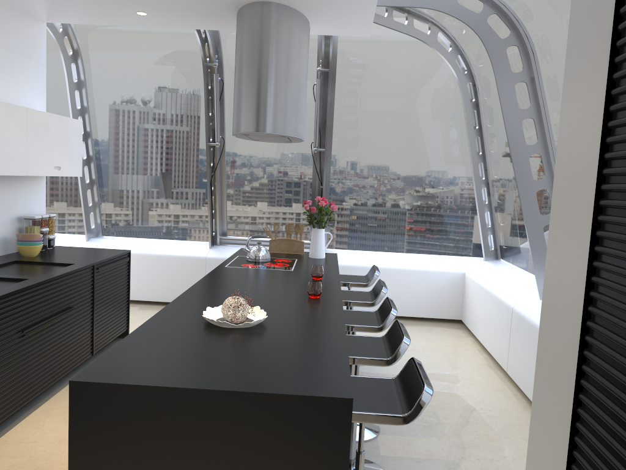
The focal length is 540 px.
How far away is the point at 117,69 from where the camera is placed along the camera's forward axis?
20.3ft

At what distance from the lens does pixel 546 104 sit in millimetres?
4289

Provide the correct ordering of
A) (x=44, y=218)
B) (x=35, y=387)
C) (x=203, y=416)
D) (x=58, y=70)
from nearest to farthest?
(x=203, y=416)
(x=35, y=387)
(x=44, y=218)
(x=58, y=70)

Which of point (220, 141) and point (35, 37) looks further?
point (220, 141)

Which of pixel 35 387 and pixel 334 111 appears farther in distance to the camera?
pixel 334 111

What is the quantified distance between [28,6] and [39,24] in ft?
1.19

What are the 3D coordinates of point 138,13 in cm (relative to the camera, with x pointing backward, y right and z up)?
(-448, -144, 183)

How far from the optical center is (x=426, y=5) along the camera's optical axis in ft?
14.3

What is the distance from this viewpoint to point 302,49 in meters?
4.32

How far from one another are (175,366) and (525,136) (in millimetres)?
3974

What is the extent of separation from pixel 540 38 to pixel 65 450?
4.25 metres

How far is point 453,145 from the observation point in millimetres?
6336

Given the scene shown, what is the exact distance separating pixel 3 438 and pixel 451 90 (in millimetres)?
5283

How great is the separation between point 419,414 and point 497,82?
3.22 meters

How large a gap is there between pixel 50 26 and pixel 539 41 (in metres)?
4.67

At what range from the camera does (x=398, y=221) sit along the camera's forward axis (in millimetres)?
6723

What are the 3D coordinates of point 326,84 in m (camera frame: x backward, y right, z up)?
(-6.12, 0.16, 1.69)

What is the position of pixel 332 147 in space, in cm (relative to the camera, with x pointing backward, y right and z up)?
(-641, 23, 104)

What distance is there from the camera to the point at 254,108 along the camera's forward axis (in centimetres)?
411

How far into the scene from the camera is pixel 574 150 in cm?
124

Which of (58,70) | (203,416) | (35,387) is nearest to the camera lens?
(203,416)

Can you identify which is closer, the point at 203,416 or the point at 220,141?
the point at 203,416

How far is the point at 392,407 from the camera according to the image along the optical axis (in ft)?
6.94
